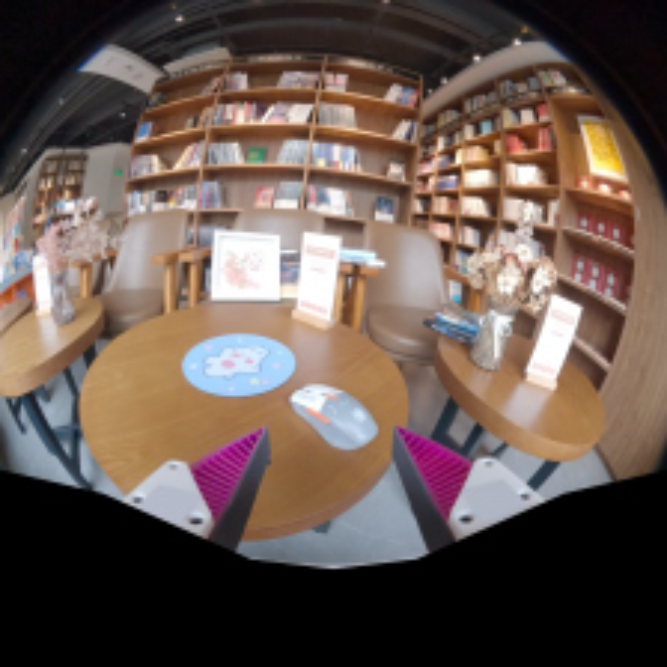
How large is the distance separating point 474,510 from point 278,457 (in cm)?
24.9

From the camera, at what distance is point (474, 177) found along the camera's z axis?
7.338ft

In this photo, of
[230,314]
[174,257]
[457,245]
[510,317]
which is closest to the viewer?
[510,317]

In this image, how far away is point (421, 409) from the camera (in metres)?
1.213

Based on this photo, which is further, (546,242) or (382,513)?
(546,242)

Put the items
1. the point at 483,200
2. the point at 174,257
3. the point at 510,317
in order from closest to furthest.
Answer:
the point at 510,317 < the point at 174,257 < the point at 483,200

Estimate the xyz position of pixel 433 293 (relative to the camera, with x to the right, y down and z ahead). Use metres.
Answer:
(0.516, -0.203, 1.277)

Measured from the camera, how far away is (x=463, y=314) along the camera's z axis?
2.468 feet

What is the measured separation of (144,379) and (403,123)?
2443mm

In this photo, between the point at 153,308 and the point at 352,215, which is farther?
the point at 352,215

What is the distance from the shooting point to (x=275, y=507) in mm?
209

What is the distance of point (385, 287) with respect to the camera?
1231 millimetres

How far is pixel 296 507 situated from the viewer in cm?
21.2

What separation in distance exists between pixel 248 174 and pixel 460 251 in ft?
8.764

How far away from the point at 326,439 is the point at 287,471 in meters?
0.070

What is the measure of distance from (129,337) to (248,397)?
336 millimetres

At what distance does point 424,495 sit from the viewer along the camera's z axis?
0.087 meters

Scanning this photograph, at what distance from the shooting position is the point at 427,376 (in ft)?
4.970

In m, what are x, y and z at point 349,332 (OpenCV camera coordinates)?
(0.038, -0.001, 0.621)

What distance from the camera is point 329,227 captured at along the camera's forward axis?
216.5 cm

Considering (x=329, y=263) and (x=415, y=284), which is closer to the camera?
(x=329, y=263)

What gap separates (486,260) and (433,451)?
0.466 meters

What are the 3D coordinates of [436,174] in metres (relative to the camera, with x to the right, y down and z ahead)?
(1.552, -2.396, 3.190)
